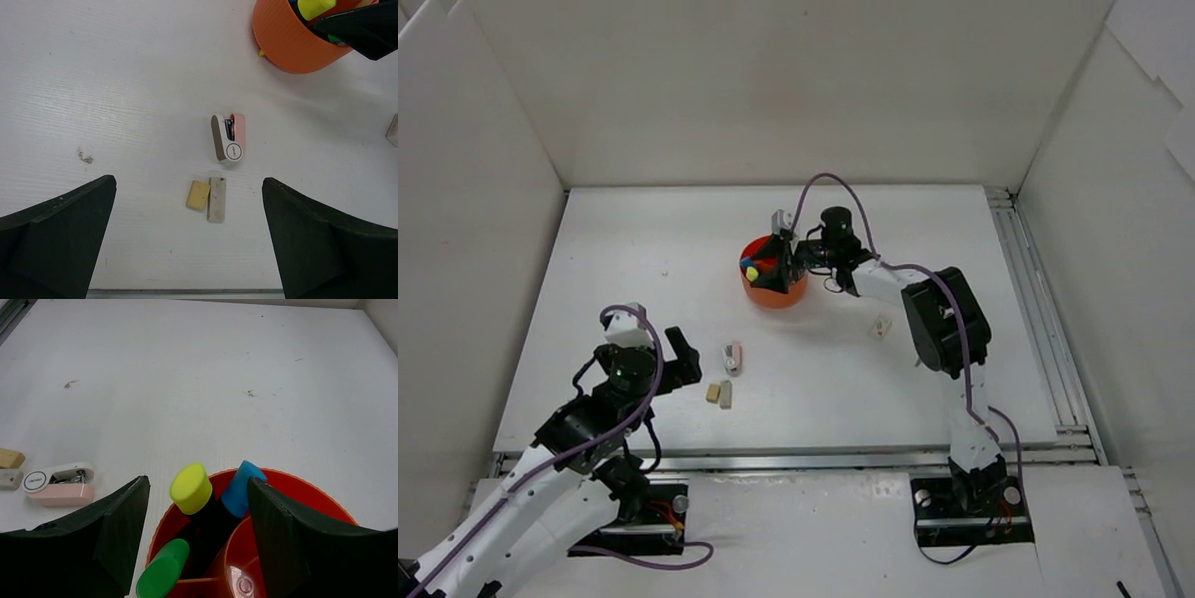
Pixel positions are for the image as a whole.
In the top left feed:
* **the erasers seen at (198,194) grasp width:** 1 inch
* **camera depth of the erasers seen at (198,194):** 12 inches
